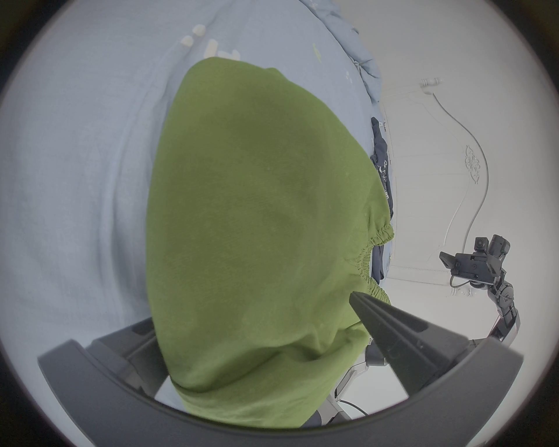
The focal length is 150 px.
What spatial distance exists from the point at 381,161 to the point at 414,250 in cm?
59.0

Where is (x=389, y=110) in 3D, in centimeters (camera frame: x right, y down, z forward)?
(79.6, -82.5, 77.1)

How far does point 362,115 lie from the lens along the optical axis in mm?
351

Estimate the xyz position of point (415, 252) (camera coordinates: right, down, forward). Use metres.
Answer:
(0.752, 0.158, 0.642)

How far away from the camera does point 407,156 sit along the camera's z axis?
69.9cm

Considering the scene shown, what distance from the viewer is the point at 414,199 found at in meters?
0.672

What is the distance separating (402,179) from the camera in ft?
2.372

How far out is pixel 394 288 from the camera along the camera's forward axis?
69.9cm

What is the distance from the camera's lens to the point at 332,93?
0.644 feet

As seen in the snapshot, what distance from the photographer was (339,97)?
0.219m

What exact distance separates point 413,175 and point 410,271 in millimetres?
559

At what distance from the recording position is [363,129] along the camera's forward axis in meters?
0.343

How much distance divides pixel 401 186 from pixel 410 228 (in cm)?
25.6

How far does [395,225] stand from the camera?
2.442 feet

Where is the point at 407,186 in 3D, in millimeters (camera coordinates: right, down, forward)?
(752, -221, 701)

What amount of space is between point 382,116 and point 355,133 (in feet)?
3.010
